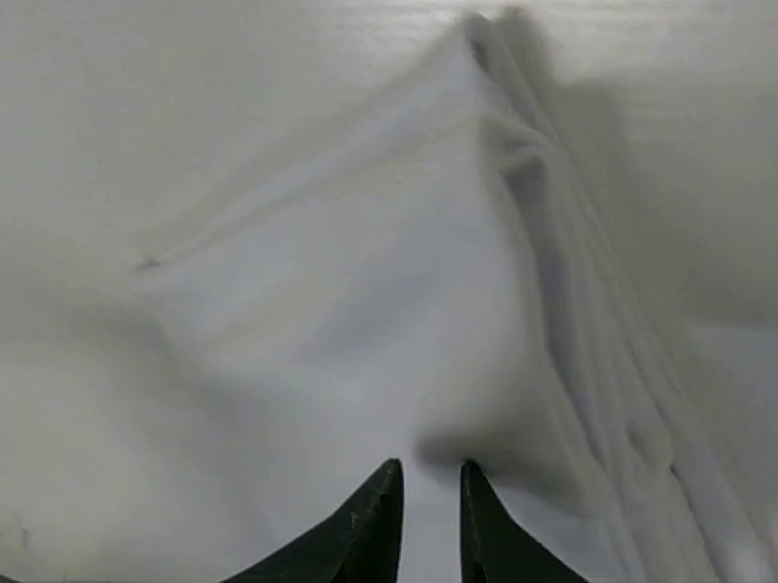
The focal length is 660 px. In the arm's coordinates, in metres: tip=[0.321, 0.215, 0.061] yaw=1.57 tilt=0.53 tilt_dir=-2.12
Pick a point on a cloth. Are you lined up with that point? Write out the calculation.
Cloth: pixel (401, 287)
Spot straight below the gripper: (476, 417)
Offset right in the picture ≈ -0.027 m
Offset up in the picture ≈ 0.026 m
Picture right, in the arm's axes = (cos(yaw), sin(yaw)) = (cos(1.57), sin(1.57)) = (0.001, 1.000)
Picture up, in the arm's axes = (-sin(yaw), cos(yaw)) = (-1.000, 0.001)
Move = offset right × picture right + offset up × picture up = -0.027 × (0.001, 1.000) + 0.026 × (-1.000, 0.001) = (-0.026, -0.027) m
New position = tip + move = (0.321, 0.215) + (-0.026, -0.027) = (0.295, 0.188) m
Distance to move = √((-0.026)² + (-0.027)²) = 0.037 m
Lined up (within 0.02 m)? 0.037 ≥ 0.02, so no
